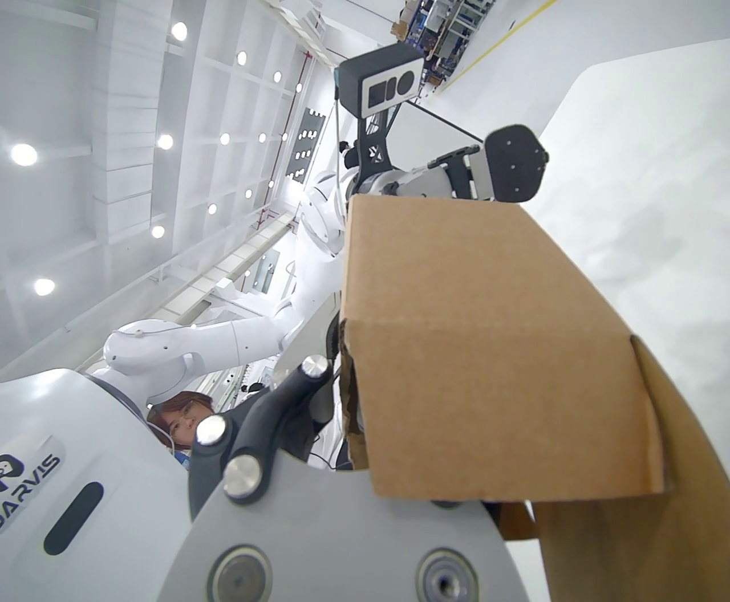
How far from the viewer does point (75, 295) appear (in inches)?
145.92

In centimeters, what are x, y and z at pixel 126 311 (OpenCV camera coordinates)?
(-407.6, 41.9, 452.2)

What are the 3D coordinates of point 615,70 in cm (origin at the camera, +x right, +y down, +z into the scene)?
(32.7, -27.8, 30.5)

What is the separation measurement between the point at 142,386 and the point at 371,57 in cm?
53.5

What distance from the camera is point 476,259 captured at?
3.56 inches

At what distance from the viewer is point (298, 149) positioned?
21.050 feet

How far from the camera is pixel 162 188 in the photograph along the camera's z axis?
441.3cm

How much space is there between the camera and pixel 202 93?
410.7 centimetres

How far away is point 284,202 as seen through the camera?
6.950m

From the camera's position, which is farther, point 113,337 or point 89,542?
point 113,337

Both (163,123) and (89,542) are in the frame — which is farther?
(163,123)

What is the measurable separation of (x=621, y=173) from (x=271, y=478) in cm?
40.4

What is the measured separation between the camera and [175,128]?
4045 mm

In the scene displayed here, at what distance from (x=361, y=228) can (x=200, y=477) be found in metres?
0.088

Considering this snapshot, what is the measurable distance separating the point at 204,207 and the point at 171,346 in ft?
19.339

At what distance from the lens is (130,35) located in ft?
9.560

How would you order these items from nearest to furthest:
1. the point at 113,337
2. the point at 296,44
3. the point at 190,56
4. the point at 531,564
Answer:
the point at 531,564 → the point at 113,337 → the point at 190,56 → the point at 296,44

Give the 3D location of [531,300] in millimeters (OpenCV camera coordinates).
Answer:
(51, 4, 78)

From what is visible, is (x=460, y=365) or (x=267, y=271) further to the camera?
(x=267, y=271)

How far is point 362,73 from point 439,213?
0.500ft

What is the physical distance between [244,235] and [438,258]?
24.479 feet

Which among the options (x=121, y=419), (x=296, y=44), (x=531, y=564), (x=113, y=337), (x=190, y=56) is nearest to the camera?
(x=531, y=564)

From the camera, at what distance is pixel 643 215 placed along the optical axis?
0.233 meters
